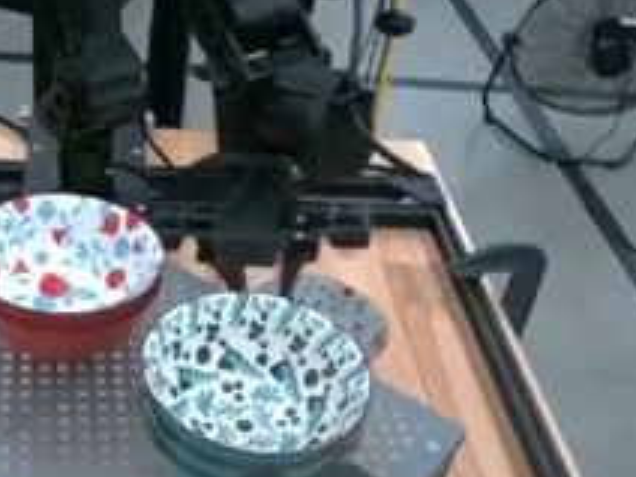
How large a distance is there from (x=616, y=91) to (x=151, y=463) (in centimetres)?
268.3

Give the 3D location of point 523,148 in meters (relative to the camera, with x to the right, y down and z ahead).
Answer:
(0.601, -0.259, 3.018)

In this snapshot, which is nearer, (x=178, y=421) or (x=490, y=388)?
(x=178, y=421)

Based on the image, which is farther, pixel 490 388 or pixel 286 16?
pixel 490 388

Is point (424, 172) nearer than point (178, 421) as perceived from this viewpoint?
No

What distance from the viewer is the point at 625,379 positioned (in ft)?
7.277

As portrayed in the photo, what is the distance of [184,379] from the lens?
1.572 ft

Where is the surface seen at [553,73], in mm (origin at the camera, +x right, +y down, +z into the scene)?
(679, -475, 3002)

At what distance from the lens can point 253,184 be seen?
0.750 meters

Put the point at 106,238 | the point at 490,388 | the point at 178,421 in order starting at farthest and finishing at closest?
1. the point at 490,388
2. the point at 106,238
3. the point at 178,421

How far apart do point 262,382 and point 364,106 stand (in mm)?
290

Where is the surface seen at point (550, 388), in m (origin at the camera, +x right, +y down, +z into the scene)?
(0.497, 0.329, 2.144)

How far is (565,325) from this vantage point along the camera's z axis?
2336 millimetres

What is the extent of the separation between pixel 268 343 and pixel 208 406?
5.8 cm

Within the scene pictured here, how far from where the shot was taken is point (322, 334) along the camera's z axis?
20.62 inches

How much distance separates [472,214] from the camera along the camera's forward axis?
2663 millimetres

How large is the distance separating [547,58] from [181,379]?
8.748 ft

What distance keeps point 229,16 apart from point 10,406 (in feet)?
1.071

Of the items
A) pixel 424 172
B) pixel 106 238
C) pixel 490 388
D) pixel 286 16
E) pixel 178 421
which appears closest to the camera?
pixel 178 421

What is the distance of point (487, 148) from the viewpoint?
2.987m

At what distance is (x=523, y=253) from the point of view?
3.199 feet

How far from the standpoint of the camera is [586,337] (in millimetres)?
2318

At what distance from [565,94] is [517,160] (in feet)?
0.783
